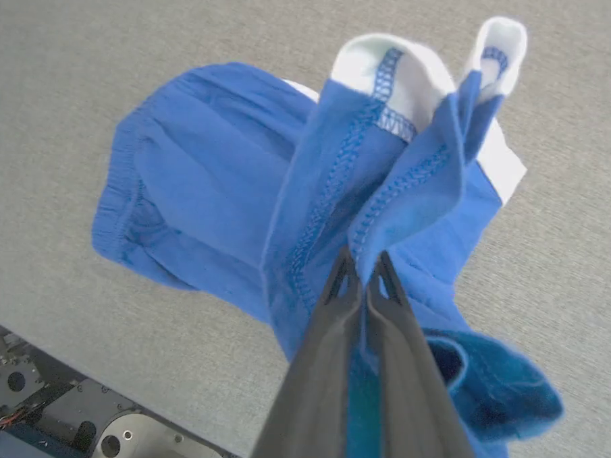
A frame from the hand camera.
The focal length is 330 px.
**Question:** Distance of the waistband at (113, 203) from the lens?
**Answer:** 194 mm or so.

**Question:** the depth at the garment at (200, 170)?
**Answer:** 168 mm from the camera.

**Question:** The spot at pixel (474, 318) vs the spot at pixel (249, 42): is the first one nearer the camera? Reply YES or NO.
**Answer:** YES

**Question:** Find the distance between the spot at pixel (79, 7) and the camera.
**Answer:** It's about 229 mm away.

